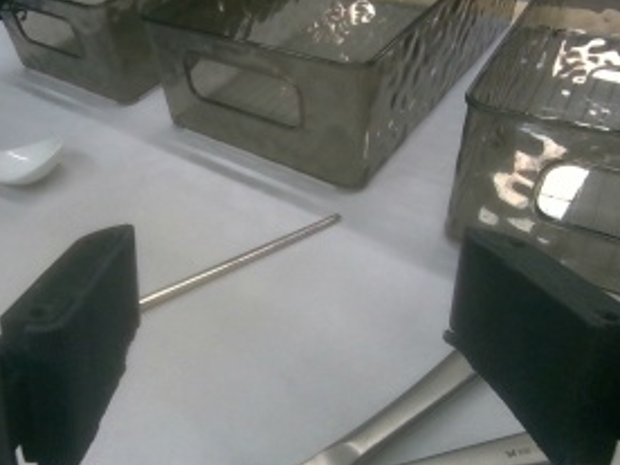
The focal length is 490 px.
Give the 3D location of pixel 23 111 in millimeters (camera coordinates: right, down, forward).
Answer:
(-224, -95, 357)

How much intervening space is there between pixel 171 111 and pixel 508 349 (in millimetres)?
287

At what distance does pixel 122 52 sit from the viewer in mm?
330

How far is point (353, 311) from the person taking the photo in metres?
0.222

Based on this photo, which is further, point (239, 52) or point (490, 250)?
point (239, 52)

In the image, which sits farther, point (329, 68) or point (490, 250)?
point (329, 68)

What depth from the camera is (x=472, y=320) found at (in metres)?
0.097

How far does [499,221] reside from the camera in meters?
0.225

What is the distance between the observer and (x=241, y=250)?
0.249 m

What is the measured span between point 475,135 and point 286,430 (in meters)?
0.137

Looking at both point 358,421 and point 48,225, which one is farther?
point 48,225

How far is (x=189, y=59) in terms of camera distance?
277 mm

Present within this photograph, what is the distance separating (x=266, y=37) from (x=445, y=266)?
24.8cm

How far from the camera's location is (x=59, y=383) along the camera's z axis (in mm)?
63

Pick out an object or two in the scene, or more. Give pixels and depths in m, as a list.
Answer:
- fork (360, 448): 0.173 m

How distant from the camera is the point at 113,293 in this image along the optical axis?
0.081m

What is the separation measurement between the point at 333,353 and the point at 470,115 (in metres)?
0.110

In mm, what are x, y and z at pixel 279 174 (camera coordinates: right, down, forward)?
(-19, -35, 291)
